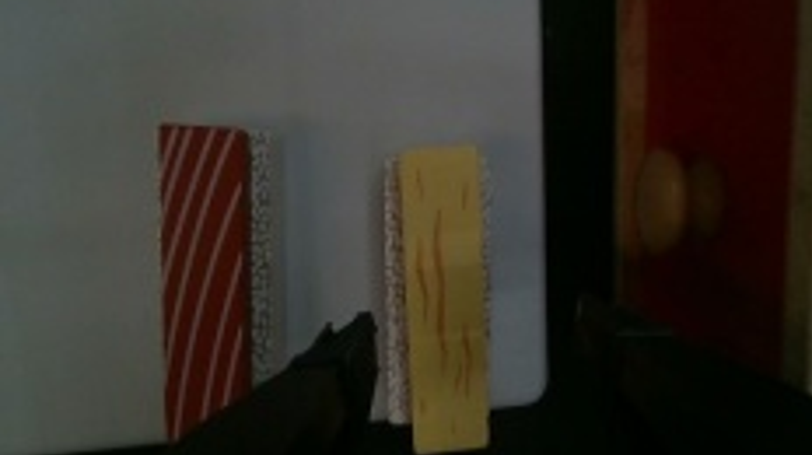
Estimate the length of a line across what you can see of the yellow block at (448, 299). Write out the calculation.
True size ≈ 2.6 cm
Edge pixels: (409, 301), (486, 298)
Size in pixels = √((486 − 409)² + (301 − 298)²) = 77 px
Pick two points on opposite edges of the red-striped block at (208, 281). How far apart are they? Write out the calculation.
True size ≈ 2.6 cm
Edge pixels: (161, 283), (245, 281)
Size in pixels = √((245 − 161)² + (283 − 281)²) = 84 px
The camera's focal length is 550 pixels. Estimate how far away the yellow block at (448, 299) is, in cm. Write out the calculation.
Depth = focal length × true size ÷ size in pixels = 550 × 2.6 ÷ 77 = 18.6 cm
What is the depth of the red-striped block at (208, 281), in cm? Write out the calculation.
Depth = focal length × true size ÷ size in pixels = 550 × 2.6 ÷ 84 = 17.0 cm
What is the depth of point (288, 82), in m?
0.202
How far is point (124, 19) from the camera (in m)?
0.194
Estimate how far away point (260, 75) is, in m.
0.201
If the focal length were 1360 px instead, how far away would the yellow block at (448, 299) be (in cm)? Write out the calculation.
Depth = focal length × true size ÷ size in pixels = 1360 × 2.6 ÷ 77 = 45.9 cm
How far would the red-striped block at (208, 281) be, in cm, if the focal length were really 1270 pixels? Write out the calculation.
Depth = focal length × true size ÷ size in pixels = 1270 × 2.6 ÷ 84 = 39.3 cm
